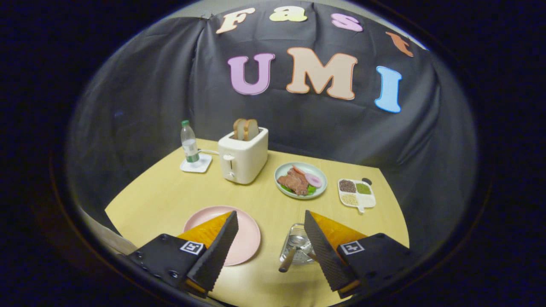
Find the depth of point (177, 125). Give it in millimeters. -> 791 millimeters.
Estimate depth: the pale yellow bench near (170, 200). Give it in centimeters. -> Close to 36.6 centimeters.
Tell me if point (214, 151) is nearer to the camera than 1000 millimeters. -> yes
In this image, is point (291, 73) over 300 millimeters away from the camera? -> yes
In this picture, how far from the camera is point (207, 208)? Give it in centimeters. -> 33.9 centimeters, roughly.
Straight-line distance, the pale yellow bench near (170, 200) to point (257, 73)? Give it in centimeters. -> Best guess: 77.7 centimeters.
